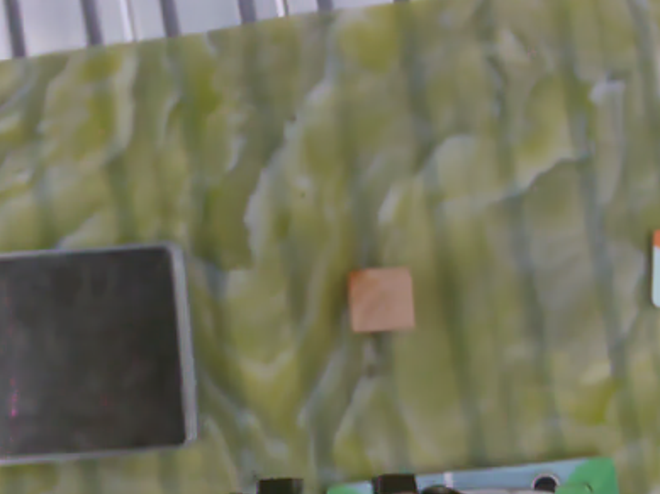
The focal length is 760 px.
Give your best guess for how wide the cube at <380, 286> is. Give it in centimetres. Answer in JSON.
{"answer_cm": 3.2}
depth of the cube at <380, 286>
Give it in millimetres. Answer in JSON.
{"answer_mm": 389}
